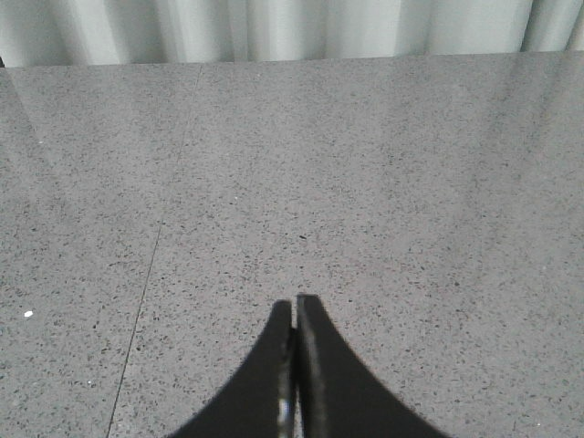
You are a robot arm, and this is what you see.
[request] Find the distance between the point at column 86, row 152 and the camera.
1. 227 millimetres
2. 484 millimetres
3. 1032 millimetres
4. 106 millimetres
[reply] 2
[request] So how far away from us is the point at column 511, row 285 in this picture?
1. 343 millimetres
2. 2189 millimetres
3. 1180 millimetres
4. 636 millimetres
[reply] 1
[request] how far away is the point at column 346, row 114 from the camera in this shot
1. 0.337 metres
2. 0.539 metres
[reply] 2
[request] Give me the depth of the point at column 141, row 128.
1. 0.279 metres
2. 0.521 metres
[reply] 2
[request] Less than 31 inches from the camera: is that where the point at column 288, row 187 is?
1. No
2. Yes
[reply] 2
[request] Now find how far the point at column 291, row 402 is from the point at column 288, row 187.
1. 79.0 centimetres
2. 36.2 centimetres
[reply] 2
